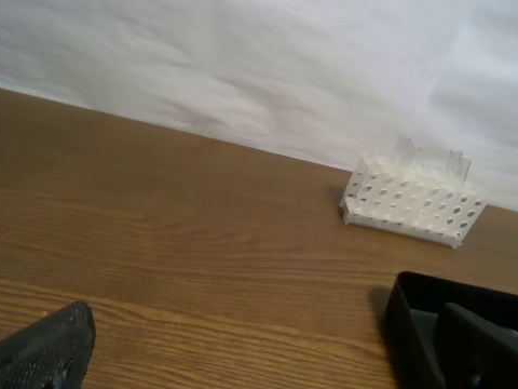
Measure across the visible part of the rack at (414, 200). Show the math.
Real size ≈ 19.3 cm
Edge pixels: (351, 175), (485, 205)
Size in pixels = √((485 − 351)² + (205 − 175)²) = 137 px
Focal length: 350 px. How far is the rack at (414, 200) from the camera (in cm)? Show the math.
Distance from the camera = focal length × real size ÷ size in pixels = 350 × 19.3 ÷ 137 = 49.3 cm
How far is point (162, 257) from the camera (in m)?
0.356
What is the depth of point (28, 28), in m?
0.543
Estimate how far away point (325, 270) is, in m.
0.402
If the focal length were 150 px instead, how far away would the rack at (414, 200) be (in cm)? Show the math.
Distance from the camera = focal length × real size ÷ size in pixels = 150 × 19.3 ÷ 137 = 21.1 cm
